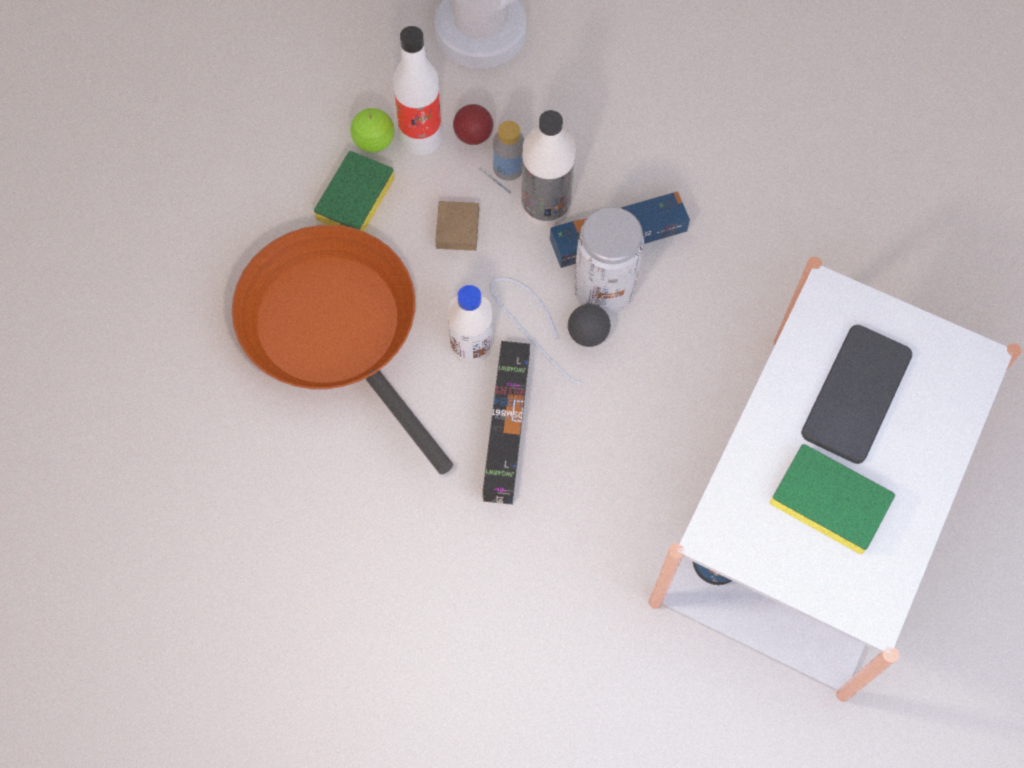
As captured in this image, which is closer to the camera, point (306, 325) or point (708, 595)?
point (708, 595)

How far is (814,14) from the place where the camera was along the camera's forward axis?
82.12 inches

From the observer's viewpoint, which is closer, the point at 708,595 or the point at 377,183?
the point at 708,595

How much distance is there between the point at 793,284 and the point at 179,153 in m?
0.87

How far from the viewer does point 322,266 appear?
6.260 ft

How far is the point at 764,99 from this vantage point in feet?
6.65

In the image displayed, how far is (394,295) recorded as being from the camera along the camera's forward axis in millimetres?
1888

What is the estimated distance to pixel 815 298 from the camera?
165.0 cm

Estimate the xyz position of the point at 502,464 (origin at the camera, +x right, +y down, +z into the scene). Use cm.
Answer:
(-1.2, 10.0, 175.5)

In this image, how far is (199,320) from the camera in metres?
1.88

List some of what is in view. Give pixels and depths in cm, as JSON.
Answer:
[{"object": "jar", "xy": [608, 259], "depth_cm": 174.9}, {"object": "ball", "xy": [589, 325], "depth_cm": 182.2}]

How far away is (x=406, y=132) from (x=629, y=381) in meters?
0.46

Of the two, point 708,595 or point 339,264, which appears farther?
point 339,264

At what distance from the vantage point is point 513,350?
1817mm

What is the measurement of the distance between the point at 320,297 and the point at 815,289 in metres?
0.66

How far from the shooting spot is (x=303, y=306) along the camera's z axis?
188.4cm

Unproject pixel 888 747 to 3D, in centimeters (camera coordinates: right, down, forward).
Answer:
(44.5, 43.0, 166.7)

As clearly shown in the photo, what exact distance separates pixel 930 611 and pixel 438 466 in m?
0.63
